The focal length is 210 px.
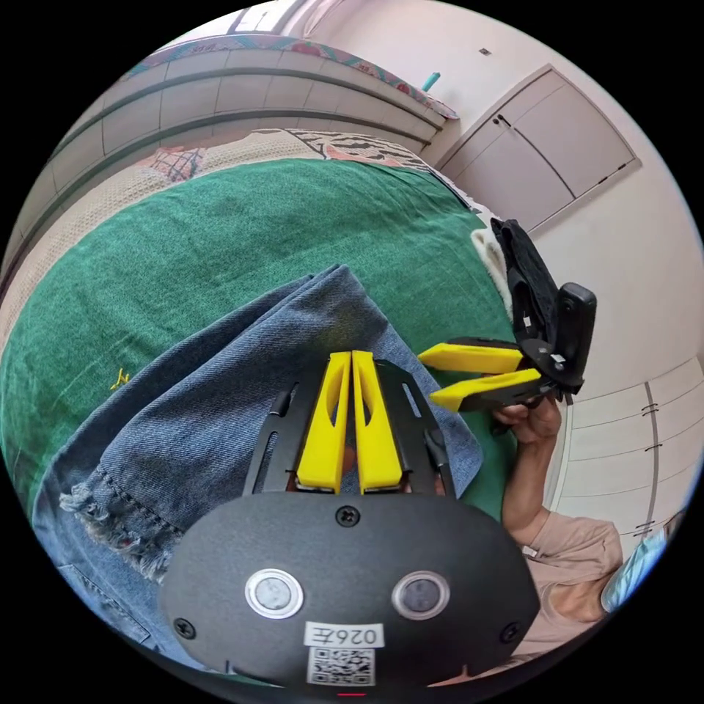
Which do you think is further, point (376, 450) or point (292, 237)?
point (292, 237)

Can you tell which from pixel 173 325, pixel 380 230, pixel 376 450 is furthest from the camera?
pixel 380 230

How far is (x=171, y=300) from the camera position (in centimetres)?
13.4

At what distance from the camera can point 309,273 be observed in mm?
202

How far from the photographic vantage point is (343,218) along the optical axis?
0.794ft

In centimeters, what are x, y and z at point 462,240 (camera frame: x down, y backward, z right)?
(-26.2, -38.2, 24.4)

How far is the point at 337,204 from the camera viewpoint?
0.790 feet

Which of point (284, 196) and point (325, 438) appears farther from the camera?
point (284, 196)

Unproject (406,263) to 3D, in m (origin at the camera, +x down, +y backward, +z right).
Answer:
(-0.134, -0.269, 0.075)

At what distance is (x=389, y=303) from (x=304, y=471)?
0.20 meters

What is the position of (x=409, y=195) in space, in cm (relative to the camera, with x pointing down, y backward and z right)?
(-33.7, -34.1, 11.6)

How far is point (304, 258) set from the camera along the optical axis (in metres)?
0.20

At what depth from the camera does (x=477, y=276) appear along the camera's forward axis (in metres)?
0.36

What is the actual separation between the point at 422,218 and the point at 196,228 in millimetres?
388

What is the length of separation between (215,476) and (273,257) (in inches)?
8.06

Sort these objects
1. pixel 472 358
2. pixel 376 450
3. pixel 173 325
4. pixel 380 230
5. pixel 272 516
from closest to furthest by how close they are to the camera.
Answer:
pixel 272 516 < pixel 376 450 < pixel 173 325 < pixel 472 358 < pixel 380 230

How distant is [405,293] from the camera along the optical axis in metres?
0.25

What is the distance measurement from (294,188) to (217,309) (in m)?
0.19

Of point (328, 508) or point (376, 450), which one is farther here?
point (376, 450)

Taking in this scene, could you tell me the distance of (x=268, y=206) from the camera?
0.19 meters

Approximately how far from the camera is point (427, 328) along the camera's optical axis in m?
0.25

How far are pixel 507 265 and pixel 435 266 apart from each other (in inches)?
9.59

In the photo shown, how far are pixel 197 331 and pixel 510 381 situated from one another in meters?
0.27
